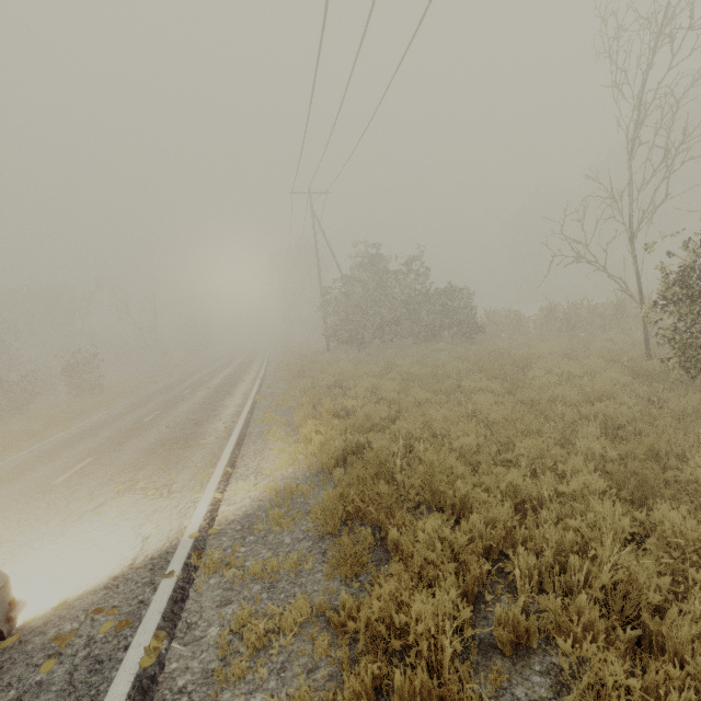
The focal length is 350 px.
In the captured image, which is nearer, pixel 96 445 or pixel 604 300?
pixel 96 445

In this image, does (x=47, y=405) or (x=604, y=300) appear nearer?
(x=47, y=405)

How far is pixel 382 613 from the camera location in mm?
2820

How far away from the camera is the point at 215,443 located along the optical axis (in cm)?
881

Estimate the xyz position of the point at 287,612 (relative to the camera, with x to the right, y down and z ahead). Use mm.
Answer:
(-585, 2438, 3258)

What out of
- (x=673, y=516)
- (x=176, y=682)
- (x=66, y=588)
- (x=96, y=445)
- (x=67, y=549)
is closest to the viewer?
(x=176, y=682)

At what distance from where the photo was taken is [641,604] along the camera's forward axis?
2.80m

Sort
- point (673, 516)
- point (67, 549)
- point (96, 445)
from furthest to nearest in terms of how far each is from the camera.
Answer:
point (96, 445) > point (67, 549) > point (673, 516)

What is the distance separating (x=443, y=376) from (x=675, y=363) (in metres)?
5.43

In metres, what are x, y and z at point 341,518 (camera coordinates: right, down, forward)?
(-0.13, 2.36, 4.93)

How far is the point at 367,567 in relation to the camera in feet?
12.6

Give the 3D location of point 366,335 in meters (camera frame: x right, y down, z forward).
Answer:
(1.04, -0.97, 22.89)

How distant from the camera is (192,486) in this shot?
643 centimetres

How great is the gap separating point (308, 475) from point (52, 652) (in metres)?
3.81

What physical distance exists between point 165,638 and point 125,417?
12.8 meters

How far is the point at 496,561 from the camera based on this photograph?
147 inches

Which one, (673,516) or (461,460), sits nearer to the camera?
(673,516)

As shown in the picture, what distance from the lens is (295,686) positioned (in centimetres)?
276

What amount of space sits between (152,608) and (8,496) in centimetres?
629

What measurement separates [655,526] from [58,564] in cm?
705
